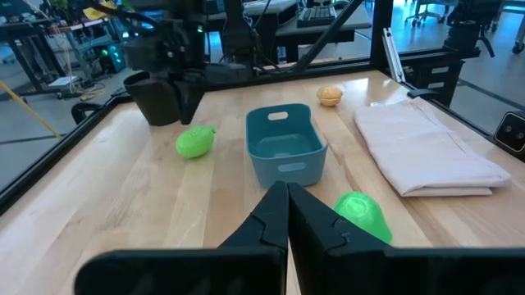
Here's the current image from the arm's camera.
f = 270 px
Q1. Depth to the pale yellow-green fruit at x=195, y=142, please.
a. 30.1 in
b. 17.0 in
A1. b

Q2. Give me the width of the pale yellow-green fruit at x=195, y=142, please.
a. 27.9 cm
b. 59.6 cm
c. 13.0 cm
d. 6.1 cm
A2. d

